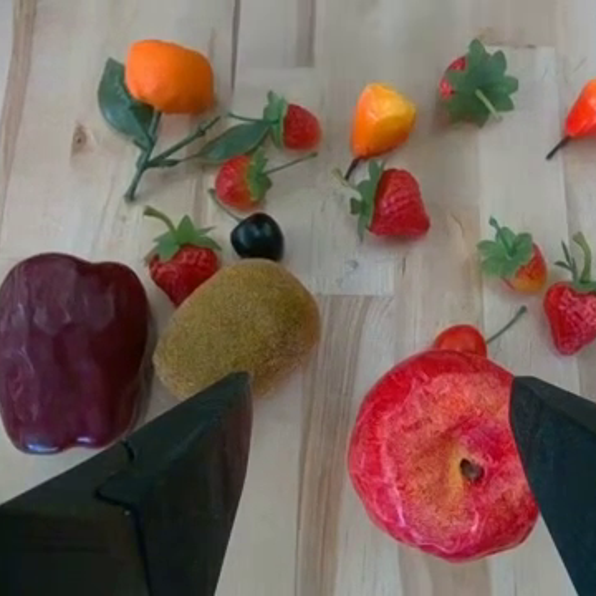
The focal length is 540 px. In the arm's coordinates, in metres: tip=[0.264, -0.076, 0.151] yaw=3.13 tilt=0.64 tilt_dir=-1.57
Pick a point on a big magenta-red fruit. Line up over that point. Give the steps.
Big magenta-red fruit: pixel (442, 451)
Spot straight below the gripper: (364, 427)
Error right in the picture: about 0.026 m
Error up in the picture: about -0.009 m
Picture right, in the arm's axes = (cos(yaw), sin(yaw)) = (cos(3.13), sin(3.13)) = (-1.000, 0.012)
Picture up, in the arm's axes = (-sin(yaw), cos(yaw)) = (-0.012, -1.000)
Move = error right * picture right + error up * picture up = 0.026 * (-1.000, 0.012) + (-0.009) * (-0.012, -1.000) = (-0.026, 0.009) m
Goal = tip + move = (0.264, -0.076) + (-0.026, 0.009) = (0.238, -0.067) m
Distance to move = sqrt((-0.026)^2 + 0.009^2) = 0.028 m
Lined up before the move (within 0.02 m)? 0.028 >= 0.02, so no
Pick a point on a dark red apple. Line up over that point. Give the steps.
Dark red apple: pixel (65, 346)
Spot straight below the gripper: (364, 427)
Error right in the picture: about -0.116 m
Error up in the picture: about 0.030 m
Picture right, in the arm's axes = (cos(yaw), sin(yaw)) = (cos(3.13), sin(3.13)) = (-1.000, 0.012)
Picture up, in the arm's axes = (-sin(yaw), cos(yaw)) = (-0.012, -1.000)
Move = error right * picture right + error up * picture up = -0.116 * (-1.000, 0.012) + 0.030 * (-0.012, -1.000) = (0.116, -0.031) m
Goal = tip + move = (0.264, -0.076) + (0.116, -0.031) = (0.380, -0.107) m
Distance to move = sqrt(0.116^2 + (-0.031)^2) = 0.120 m
Lined up before the move (within 0.02 m)? 0.120 >= 0.02, so no
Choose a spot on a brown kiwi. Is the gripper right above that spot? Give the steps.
Brown kiwi: pixel (240, 323)
Spot straight below the gripper: (364, 427)
Error right in the picture: about -0.048 m
Error up in the picture: about 0.039 m
Picture right, in the arm's axes = (cos(yaw), sin(yaw)) = (cos(3.13), sin(3.13)) = (-1.000, 0.012)
Picture up, in the arm's axes = (-sin(yaw), cos(yaw)) = (-0.012, -1.000)
Move = error right * picture right + error up * picture up = -0.048 * (-1.000, 0.012) + 0.039 * (-0.012, -1.000) = (0.048, -0.040) m
Goal = tip + move = (0.264, -0.076) + (0.048, -0.040) = (0.312, -0.116) m
Distance to move = sqrt(0.048^2 + (-0.040)^2) = 0.062 m
Lined up (within 0.02 m)? 0.062 >= 0.02, so no
